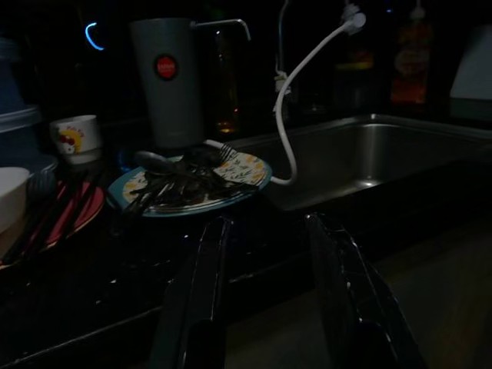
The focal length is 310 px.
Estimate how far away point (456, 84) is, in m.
0.88
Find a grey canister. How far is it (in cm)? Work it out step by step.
Location: (163, 41)
Endpoints: (159, 18), (178, 147)
Apparent span = sqrt((178 - 159)**2 + (147 - 18)**2) = 130 px
Real span ~ 22.9 cm
Depth = focal length * real span / apparent span = 310 * 22.9 / 130 = 54.6 cm
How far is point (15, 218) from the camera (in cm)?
32.7
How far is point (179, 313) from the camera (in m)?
0.07
